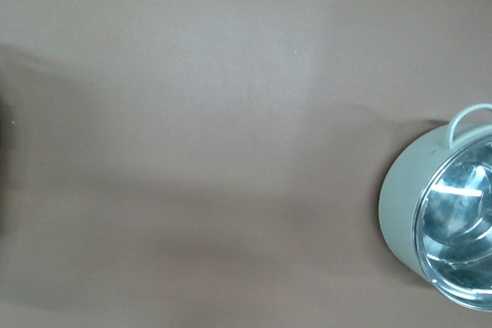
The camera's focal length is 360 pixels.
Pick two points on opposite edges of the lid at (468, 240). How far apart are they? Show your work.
Physical size ≈ 21.6 cm
Opposite edges: (468, 145), (468, 306)
Size in the image = 306 - 145 = 161 px
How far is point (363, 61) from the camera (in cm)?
52.8
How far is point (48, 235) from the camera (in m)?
0.598
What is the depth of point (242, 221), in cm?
59.2
